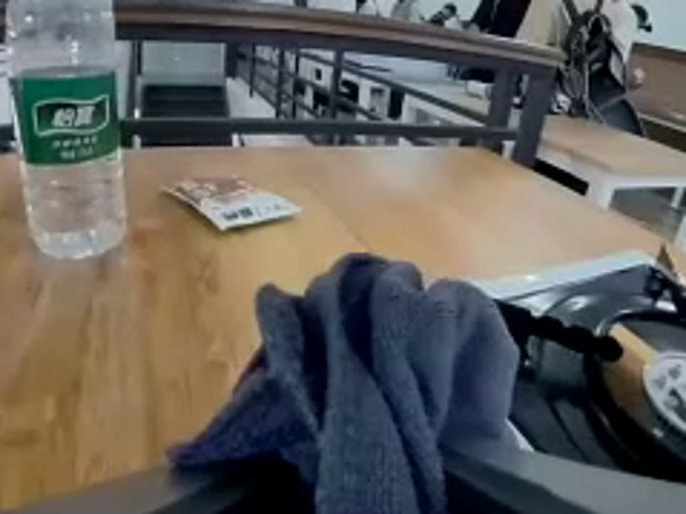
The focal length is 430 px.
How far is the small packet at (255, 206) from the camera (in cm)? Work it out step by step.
Physical size ≈ 11.6 cm
Endpoints: (188, 206), (297, 206)
Size in pixels = 297 − 188 = 109 px
Depth = focal length × physical size / size in pixels = 430 × 11.6 / 109 = 45.8 cm
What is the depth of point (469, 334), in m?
0.107
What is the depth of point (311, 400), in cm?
8.1
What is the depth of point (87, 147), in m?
0.317
